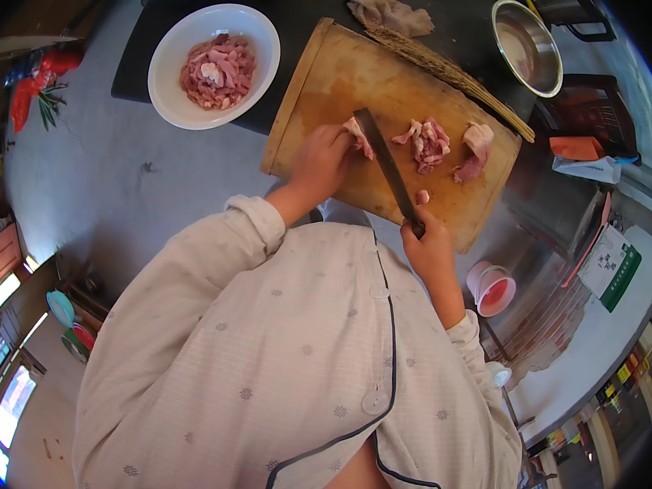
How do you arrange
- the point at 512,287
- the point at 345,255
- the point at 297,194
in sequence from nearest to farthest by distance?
the point at 345,255, the point at 297,194, the point at 512,287

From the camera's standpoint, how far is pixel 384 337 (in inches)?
6.84

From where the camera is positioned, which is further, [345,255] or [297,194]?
[297,194]

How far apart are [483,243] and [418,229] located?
1602 millimetres

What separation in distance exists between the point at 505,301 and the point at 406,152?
63.97 inches

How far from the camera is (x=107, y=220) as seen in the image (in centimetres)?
120.8

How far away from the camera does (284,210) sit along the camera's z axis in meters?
0.355

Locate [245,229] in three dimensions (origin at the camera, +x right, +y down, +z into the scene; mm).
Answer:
(-103, -19, 308)

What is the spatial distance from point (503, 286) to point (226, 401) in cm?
201.2

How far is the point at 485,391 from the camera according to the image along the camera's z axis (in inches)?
9.56

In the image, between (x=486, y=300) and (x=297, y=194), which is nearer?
(x=297, y=194)

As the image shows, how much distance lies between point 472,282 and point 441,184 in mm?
1504

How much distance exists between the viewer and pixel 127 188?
1197 millimetres

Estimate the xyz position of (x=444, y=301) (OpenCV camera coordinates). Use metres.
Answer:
(0.164, 0.076, 0.312)

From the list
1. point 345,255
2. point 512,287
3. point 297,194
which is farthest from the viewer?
point 512,287

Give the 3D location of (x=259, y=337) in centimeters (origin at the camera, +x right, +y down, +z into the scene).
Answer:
(-4.2, 5.8, 14.6)

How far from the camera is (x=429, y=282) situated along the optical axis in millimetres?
326

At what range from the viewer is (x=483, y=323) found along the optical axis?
159.8cm

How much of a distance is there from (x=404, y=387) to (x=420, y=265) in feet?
0.703

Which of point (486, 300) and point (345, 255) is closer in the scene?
point (345, 255)

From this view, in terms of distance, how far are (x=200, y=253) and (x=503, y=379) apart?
81.26 inches

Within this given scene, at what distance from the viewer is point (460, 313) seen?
0.314m

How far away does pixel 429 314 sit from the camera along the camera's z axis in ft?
0.728
